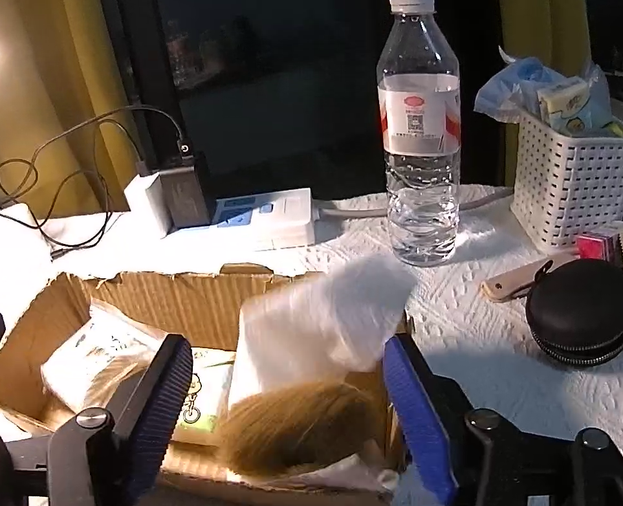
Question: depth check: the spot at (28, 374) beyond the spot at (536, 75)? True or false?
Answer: False

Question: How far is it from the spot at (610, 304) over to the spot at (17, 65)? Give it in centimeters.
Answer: 70.5 centimeters

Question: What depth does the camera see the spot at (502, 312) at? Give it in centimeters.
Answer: 28.0 centimeters

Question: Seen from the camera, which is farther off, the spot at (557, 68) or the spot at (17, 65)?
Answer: The spot at (557, 68)

